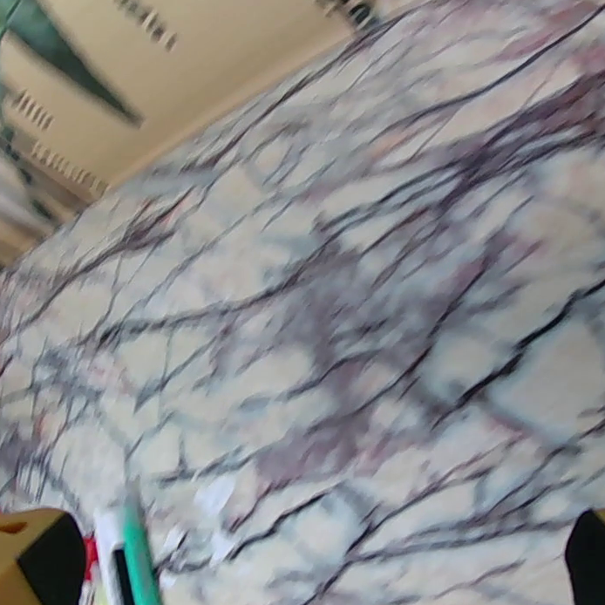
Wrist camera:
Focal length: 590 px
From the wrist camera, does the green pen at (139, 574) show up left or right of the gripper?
Left
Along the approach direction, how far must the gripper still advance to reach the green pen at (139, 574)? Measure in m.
0.118 meters
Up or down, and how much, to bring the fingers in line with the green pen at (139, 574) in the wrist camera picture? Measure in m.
0.268 meters down
